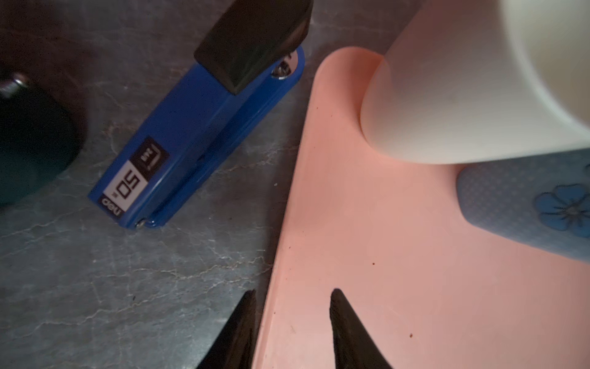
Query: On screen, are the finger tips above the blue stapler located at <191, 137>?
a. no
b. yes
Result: a. no
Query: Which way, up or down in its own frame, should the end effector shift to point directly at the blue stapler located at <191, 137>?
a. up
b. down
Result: a. up
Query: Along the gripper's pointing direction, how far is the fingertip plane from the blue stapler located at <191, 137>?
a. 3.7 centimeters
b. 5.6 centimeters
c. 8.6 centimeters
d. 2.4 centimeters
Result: a. 3.7 centimeters
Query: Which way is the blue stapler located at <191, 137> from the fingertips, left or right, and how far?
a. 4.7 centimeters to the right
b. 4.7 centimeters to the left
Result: b. 4.7 centimeters to the left
